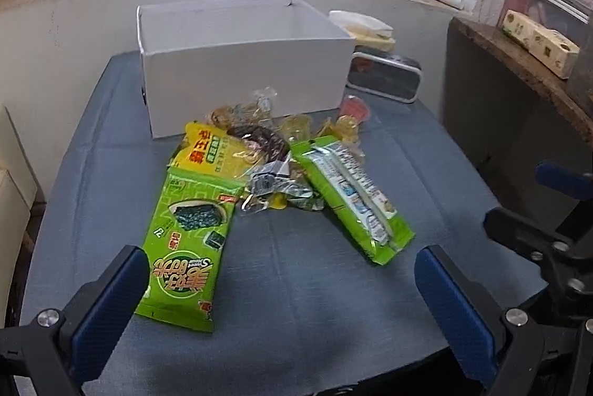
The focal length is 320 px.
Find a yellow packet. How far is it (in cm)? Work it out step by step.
Position in the image: (211, 150)
Endpoints: (182, 145), (258, 160)
Apparent size = √((258 - 182)² + (160 - 145)²) = 77 px
Real size ≈ 8.6 cm
Distance = focal length · real size / apparent size = 320 · 8.6 / 77 = 35.7 cm
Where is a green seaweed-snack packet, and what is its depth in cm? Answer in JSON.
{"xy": [187, 248], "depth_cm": 26.0}
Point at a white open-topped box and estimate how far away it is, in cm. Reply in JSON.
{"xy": [237, 58], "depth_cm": 37.2}
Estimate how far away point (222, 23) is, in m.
0.529
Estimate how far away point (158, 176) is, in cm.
34.9
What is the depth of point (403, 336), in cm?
24.2
